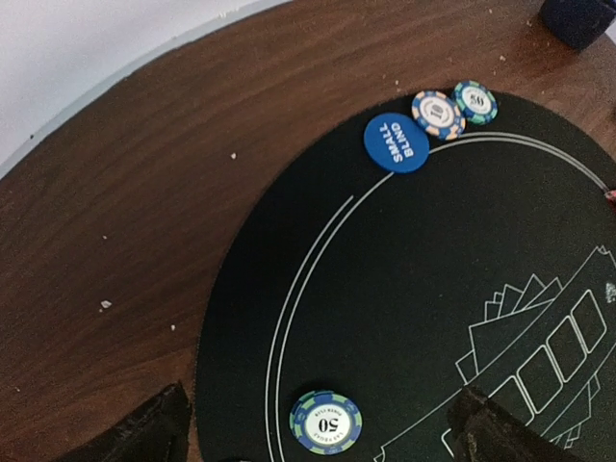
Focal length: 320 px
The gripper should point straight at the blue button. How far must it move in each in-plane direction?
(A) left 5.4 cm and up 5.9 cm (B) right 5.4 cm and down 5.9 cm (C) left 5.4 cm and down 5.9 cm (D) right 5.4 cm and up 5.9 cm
(D)
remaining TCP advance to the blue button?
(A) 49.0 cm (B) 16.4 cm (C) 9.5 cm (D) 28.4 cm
(B)
